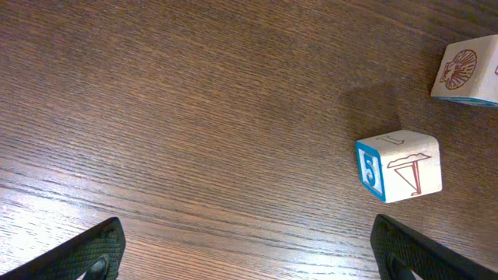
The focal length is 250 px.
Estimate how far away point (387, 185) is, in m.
0.132
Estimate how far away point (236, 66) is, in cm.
14.8
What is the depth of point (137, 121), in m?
0.153
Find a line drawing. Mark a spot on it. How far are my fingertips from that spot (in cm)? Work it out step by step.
Where the fingertips would meet: pixel (247, 229), depth ≈ 9.5 cm
Line drawing: pixel (405, 162), depth ≈ 12.9 cm
Forward = object depth − fingertip depth = 12.9 − 9.5 = 3.4 cm
Right of the fingertips ≈ 8.1 cm
Down from the fingertips ≈ -2.2 cm
Total distance = √(forward² + right² + down²) = √(3.4² + 8.1² + (-2.2)²) = 9.1 cm
